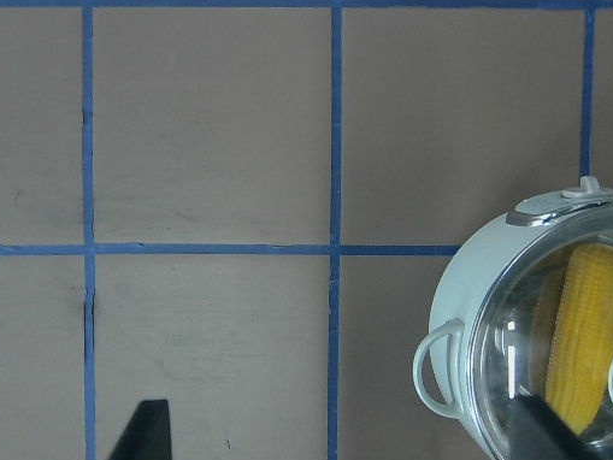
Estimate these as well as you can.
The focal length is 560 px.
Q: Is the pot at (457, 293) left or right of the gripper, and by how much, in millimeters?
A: Right 123 mm.
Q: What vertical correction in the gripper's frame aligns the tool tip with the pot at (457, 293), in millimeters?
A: Down 42 mm.
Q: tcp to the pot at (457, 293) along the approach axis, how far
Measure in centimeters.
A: About 29.5 cm.
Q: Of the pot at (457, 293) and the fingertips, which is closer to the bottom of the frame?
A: The fingertips.
